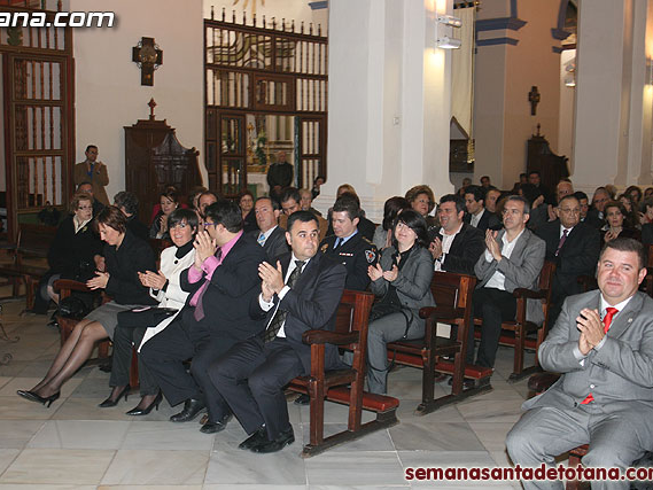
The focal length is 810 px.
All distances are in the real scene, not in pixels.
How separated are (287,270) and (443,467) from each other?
1.45 meters

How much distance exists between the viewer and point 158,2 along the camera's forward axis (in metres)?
12.7

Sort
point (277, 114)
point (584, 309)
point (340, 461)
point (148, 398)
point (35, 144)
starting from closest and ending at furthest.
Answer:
1. point (584, 309)
2. point (340, 461)
3. point (148, 398)
4. point (35, 144)
5. point (277, 114)

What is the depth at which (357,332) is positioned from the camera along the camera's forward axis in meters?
4.74

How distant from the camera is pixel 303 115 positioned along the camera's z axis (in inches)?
564

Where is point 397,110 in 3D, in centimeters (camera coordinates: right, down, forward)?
(76, -143, 869)

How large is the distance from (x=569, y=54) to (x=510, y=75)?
5.59 metres

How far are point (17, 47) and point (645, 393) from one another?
965 cm

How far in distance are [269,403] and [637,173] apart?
33.9ft

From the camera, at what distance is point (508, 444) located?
141 inches

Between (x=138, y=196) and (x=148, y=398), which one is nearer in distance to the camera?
(x=148, y=398)

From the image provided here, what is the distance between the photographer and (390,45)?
27.8 feet

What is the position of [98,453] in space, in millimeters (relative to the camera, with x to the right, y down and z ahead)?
(-1288, 1178, 4554)

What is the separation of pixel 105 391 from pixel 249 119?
1054 cm

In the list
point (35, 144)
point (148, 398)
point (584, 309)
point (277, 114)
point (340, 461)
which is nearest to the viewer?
point (584, 309)

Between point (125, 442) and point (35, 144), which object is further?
point (35, 144)

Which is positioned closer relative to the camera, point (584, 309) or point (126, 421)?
point (584, 309)

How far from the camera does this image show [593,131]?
1268 centimetres

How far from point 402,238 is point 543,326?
4.89 ft

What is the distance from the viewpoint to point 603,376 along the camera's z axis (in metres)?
3.59

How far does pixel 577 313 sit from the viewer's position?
12.3ft

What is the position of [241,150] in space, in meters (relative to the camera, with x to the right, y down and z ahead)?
(-1.45, -1.61, 13.83)

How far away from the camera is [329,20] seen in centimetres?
860
